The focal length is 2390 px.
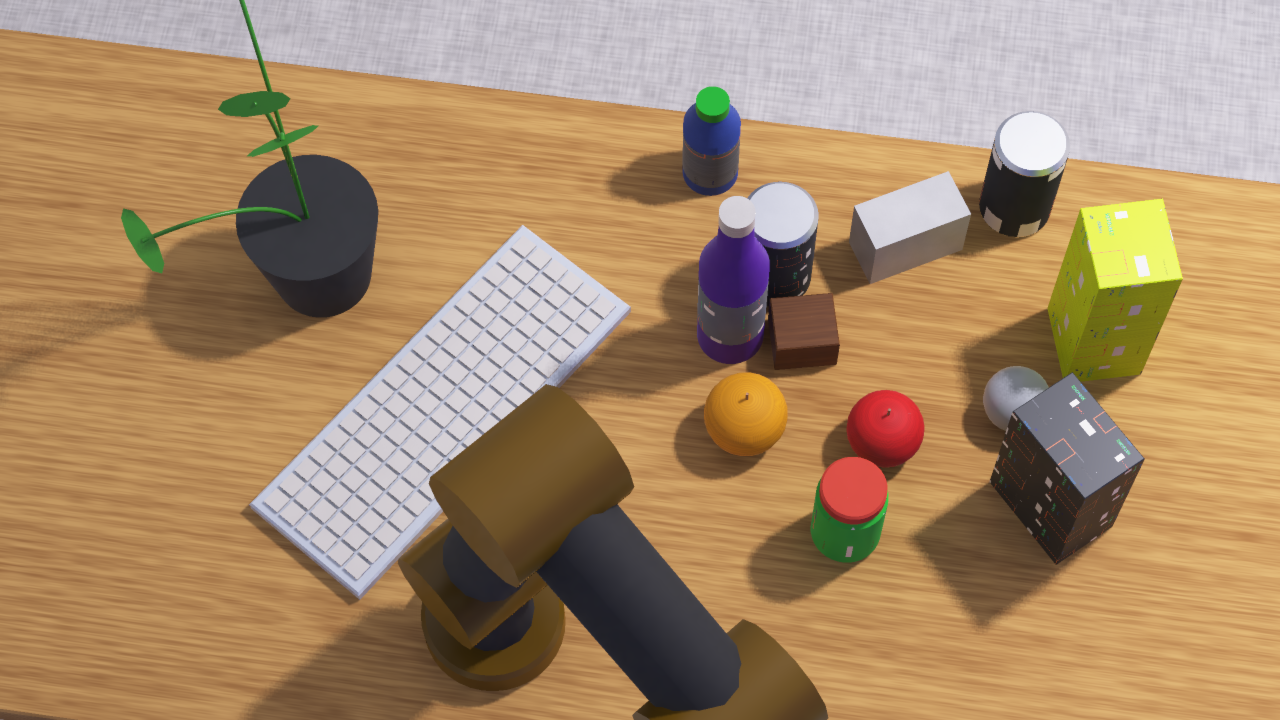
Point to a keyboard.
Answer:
(436,408)

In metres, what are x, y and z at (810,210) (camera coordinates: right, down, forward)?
(0.147, -0.129, 2.063)

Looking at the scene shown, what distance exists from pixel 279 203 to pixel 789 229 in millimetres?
444

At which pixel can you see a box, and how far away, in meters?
[1065, 468], 1.924 meters

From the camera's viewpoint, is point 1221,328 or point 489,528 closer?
point 489,528

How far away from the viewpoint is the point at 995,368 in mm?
2133

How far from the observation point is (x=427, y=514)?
6.775ft

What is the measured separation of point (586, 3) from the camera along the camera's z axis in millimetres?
3097

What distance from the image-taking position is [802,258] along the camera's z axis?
208.3cm

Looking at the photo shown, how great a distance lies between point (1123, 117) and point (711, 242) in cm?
117.1

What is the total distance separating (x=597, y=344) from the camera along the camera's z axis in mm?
2138

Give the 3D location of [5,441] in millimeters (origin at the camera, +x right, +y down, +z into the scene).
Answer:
(-561, 72, 2113)

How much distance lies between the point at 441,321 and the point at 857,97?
1045 mm

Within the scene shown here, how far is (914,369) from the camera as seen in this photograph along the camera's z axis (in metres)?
2.13

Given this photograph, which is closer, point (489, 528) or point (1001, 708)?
point (489, 528)

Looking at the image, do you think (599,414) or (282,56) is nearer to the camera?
(599,414)

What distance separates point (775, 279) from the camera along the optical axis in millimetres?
2106

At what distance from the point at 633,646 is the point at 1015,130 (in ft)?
2.37

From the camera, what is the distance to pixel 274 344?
215.0 centimetres
